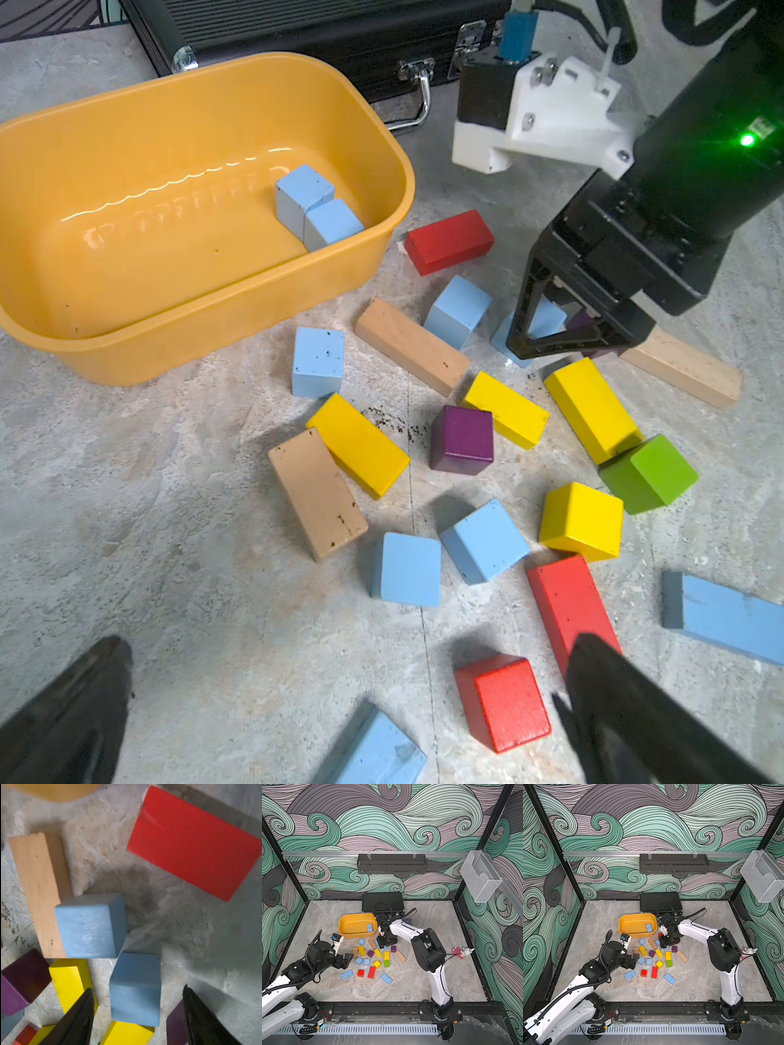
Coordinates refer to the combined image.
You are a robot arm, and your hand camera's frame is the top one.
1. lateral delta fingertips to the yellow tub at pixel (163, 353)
10.2 cm to the left, more or less.
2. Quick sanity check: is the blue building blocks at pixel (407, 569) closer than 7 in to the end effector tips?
yes
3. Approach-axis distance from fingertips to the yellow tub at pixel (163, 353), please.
Still 16.6 cm.
